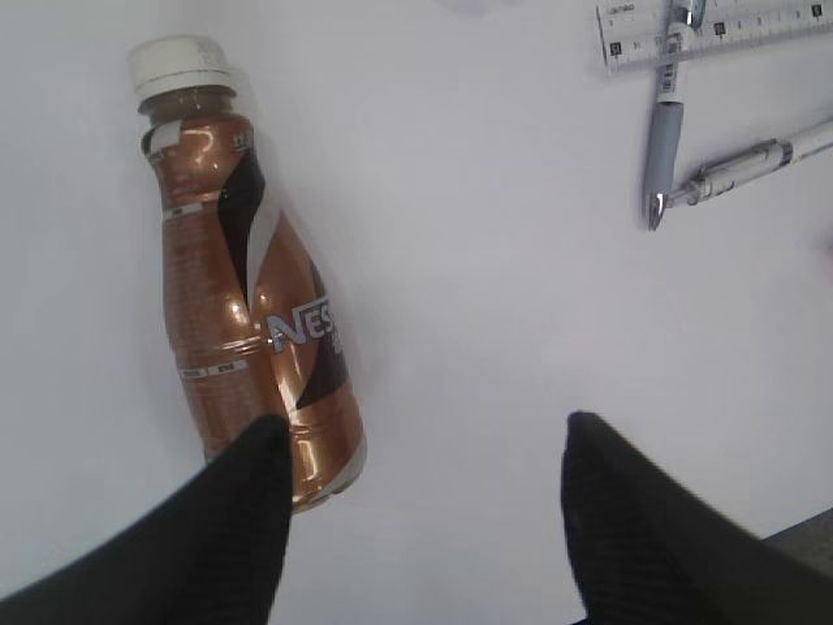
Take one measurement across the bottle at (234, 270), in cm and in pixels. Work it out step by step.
Actual size ≈ 16.1 cm
Edges: (166, 38), (304, 508)
Apparent size = sqrt((304 - 166)^2 + (508 - 38)^2) = 490 px
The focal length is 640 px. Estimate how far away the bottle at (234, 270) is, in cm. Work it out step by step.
Distance = focal length * actual size / apparent size = 640 * 16.1 / 490 = 21.0 cm
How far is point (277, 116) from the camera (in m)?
0.255
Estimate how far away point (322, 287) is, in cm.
23.2
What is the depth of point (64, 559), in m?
0.261
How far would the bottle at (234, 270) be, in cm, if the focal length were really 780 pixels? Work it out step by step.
Distance = focal length * actual size / apparent size = 780 * 16.1 / 490 = 25.6 cm
